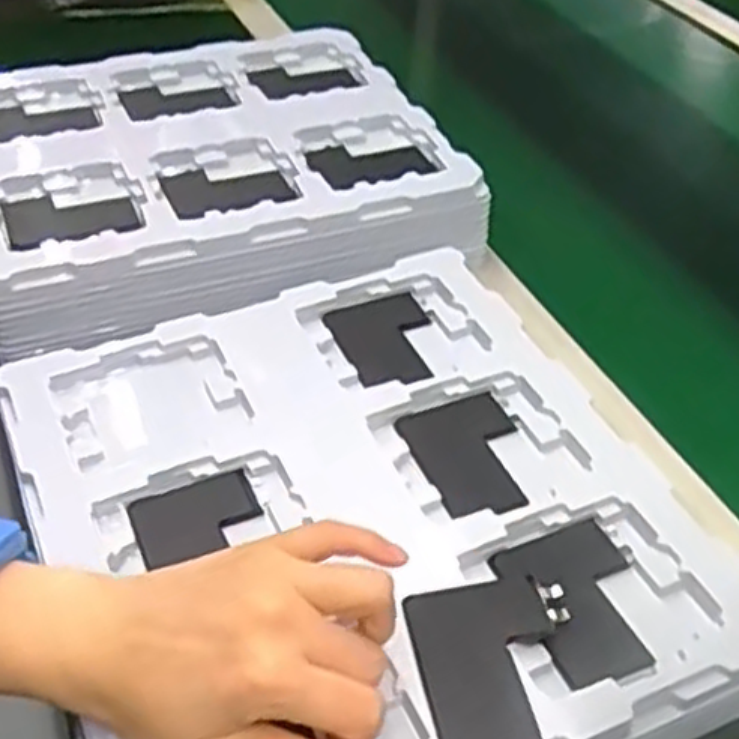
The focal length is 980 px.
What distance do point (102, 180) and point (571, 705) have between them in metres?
0.452

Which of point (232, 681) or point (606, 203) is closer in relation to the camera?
point (232, 681)

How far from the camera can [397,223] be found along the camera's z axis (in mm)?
627

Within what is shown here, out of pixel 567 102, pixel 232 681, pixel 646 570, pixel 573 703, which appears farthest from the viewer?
pixel 567 102

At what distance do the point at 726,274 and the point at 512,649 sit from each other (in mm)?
1126

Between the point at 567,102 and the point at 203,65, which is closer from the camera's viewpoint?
the point at 203,65

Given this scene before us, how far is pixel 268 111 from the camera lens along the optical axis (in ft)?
2.339

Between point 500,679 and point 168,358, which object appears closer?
point 500,679

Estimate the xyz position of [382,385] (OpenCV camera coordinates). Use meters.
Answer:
(0.007, 0.008, 0.514)

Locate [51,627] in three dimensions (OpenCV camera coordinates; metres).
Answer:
(-0.114, 0.092, 0.349)

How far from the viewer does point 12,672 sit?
0.349 meters

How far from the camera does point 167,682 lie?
1.102 ft

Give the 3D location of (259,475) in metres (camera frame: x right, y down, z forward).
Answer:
(-0.054, 0.052, 0.481)

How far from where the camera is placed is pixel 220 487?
480mm

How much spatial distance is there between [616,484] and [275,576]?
189 mm

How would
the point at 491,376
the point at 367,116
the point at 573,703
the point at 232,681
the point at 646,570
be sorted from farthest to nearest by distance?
the point at 367,116 > the point at 491,376 > the point at 646,570 > the point at 573,703 > the point at 232,681

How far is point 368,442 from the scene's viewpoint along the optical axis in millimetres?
494

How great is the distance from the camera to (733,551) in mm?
433

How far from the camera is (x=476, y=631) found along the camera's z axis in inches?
15.60

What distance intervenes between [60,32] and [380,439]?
0.716 meters

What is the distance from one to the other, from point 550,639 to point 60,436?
10.25 inches

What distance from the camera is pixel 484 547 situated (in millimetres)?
439

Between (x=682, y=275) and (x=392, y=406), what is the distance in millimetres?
1014
